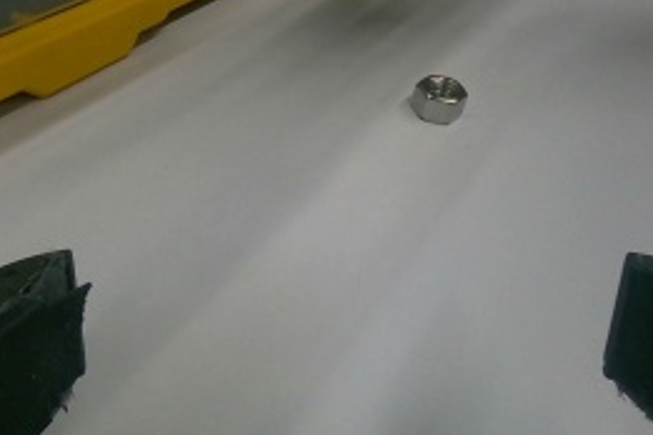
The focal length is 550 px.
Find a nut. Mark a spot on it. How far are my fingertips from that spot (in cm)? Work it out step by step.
Where the fingertips would meet: at (341, 271), depth ≈ 11.4 cm
Nut: at (441, 96), depth ≈ 24.1 cm
Forward = object depth − fingertip depth = 24.1 − 11.4 = 12.7 cm
Right of the fingertips ≈ 5.5 cm
Down from the fingertips ≈ -6.9 cm
Distance = √(forward² + right² + down²) = √(12.7² + 5.5² + (-6.9)²) = 15.5 cm
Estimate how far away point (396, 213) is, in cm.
20.5
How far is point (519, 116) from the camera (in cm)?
25.5
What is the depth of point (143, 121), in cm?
23.0
